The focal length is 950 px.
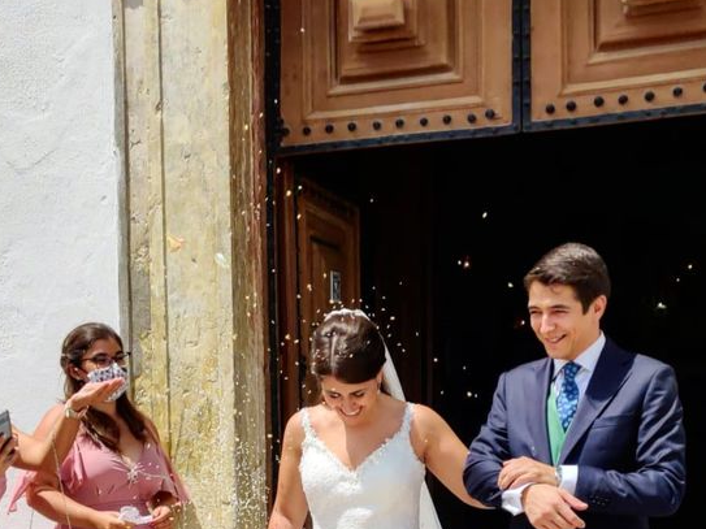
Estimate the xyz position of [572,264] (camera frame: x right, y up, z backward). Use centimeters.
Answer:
(61, 0, -265)

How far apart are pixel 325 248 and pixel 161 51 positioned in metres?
1.21

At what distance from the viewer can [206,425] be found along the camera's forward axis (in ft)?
13.7

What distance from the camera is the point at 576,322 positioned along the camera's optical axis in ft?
8.70

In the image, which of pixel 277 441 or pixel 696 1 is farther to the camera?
pixel 277 441

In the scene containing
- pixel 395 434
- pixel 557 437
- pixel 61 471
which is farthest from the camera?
pixel 61 471

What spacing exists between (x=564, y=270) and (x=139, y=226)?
2373 mm

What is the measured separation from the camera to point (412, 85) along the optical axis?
4.06 meters

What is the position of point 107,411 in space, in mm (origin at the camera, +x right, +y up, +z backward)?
(-995, -595, -3872)

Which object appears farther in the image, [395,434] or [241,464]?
[241,464]

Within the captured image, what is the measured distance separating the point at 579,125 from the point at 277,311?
1542 mm

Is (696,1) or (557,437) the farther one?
(696,1)

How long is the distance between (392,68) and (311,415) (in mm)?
1607

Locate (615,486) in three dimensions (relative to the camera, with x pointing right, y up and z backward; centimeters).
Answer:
(67, -57, -243)

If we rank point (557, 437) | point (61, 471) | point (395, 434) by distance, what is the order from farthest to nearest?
point (61, 471)
point (395, 434)
point (557, 437)

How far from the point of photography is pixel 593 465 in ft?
8.36

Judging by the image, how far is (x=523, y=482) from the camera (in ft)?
8.15

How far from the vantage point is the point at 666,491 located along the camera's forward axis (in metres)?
2.44

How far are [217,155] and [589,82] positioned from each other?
161 centimetres

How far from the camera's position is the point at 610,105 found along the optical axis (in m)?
3.72

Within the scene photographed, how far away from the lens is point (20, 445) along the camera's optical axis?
148 inches

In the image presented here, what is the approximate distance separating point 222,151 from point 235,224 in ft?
1.06

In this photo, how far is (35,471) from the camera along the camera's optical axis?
3700 millimetres
